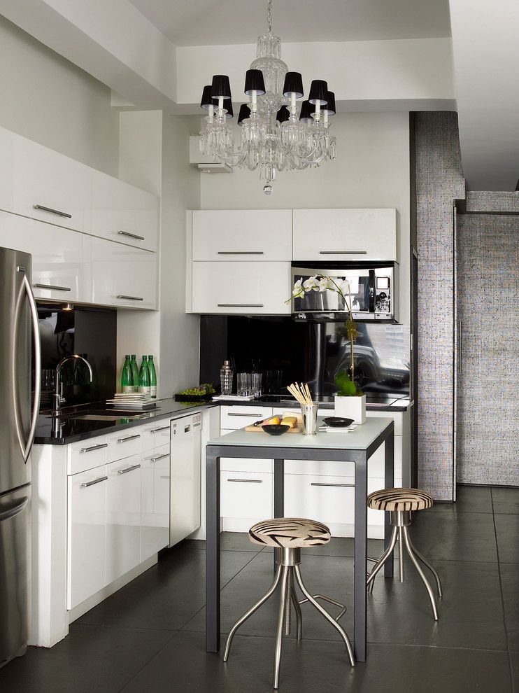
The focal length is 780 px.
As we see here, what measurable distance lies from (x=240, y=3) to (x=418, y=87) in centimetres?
125

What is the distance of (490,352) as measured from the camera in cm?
736

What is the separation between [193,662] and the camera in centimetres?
326

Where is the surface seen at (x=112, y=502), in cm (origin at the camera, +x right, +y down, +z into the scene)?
(-74, 79, 393)

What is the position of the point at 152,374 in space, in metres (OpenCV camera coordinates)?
(-0.72, 0.19, 5.29)

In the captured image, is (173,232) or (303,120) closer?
(303,120)

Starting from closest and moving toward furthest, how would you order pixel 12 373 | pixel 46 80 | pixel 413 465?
pixel 12 373 < pixel 46 80 < pixel 413 465

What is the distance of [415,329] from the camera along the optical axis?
646 centimetres

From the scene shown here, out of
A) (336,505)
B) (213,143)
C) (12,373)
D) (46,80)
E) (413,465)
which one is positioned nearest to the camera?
(12,373)

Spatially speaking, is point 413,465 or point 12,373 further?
point 413,465

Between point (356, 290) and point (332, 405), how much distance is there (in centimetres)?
93

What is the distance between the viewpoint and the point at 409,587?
14.1 feet

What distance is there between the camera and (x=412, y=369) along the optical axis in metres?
6.20

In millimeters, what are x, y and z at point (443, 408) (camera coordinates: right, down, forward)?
(1569, 529, 6656)

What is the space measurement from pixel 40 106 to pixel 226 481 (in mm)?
2721

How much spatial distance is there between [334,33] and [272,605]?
11.1 feet

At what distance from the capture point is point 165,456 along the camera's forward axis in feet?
15.3

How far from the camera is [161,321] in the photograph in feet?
17.8

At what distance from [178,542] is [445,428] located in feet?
9.07

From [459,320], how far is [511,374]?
27.5 inches

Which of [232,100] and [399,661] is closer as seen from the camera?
[399,661]

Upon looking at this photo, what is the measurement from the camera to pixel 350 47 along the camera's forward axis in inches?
194

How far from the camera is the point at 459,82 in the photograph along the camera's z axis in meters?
3.90
